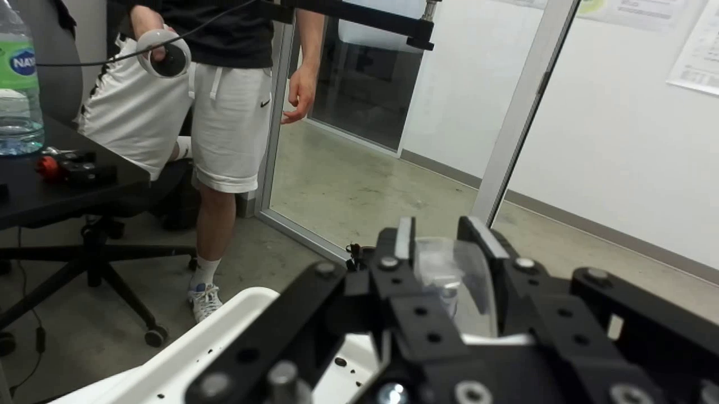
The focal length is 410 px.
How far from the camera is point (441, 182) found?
2606 mm

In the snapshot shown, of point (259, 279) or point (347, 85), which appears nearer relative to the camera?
point (259, 279)

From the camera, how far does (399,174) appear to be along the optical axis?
2896 millimetres

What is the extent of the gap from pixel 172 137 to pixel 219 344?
710 mm

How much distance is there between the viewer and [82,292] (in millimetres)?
1484

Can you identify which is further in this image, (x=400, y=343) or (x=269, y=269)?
(x=269, y=269)

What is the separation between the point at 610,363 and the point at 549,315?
1.9 centimetres

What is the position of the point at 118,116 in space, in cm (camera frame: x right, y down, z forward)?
(-53.5, -19.1, 91.5)

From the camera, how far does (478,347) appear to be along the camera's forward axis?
97 millimetres

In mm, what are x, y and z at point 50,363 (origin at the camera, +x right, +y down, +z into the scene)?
(-921, 482, 1229)

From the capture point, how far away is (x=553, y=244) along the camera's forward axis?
8.260 ft

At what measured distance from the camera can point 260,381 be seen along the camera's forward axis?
0.082 m

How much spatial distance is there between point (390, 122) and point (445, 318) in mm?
2876

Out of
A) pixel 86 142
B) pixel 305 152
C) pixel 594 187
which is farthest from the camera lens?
pixel 305 152

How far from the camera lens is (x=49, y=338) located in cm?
130.2

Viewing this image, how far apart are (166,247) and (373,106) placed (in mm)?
1840

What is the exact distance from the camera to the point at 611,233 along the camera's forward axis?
251.6 centimetres
